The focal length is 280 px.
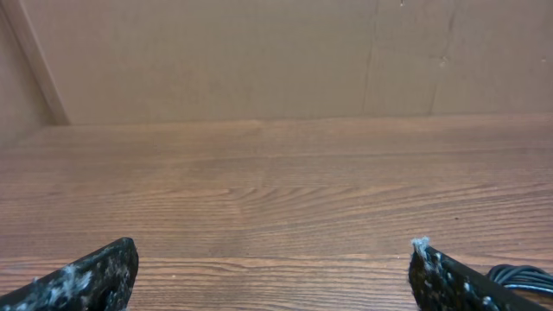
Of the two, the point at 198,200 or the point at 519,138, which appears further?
the point at 519,138

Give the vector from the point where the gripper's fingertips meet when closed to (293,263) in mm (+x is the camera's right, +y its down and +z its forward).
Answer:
(18, 77, 196)

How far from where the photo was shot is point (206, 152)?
1.650ft

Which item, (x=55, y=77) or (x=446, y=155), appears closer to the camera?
(x=446, y=155)

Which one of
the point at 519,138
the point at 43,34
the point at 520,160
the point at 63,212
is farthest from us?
the point at 43,34

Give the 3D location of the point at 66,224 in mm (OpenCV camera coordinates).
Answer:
(-270, 87, 356)

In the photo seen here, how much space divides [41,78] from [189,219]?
0.517 m

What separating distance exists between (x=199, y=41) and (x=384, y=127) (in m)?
0.402

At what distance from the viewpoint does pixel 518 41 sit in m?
0.533

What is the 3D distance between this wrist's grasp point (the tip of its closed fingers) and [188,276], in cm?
22.5

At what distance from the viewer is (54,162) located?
497 millimetres

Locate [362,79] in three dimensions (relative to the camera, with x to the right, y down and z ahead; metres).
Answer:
(0.174, -0.158, 0.574)

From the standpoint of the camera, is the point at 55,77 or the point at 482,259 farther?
the point at 55,77

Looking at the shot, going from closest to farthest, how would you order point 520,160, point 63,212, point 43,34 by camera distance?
point 63,212 → point 520,160 → point 43,34

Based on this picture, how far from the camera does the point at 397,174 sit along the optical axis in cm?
41.8

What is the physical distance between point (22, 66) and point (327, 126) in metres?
0.642

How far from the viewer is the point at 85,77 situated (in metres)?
0.586

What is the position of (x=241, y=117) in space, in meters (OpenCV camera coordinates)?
(-0.079, -0.085, 0.620)

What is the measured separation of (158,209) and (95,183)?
5.56 inches

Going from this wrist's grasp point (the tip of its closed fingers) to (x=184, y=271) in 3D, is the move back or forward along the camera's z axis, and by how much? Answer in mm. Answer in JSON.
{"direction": "forward", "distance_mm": 192}

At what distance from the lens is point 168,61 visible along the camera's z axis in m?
0.567

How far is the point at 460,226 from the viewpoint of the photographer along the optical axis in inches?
12.68

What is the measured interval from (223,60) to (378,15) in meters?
0.308

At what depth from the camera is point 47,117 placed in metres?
0.632

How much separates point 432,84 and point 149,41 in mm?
577

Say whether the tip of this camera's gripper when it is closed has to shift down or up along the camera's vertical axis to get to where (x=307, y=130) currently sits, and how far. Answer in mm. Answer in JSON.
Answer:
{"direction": "up", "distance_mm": 84}

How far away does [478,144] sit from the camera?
1.584 feet
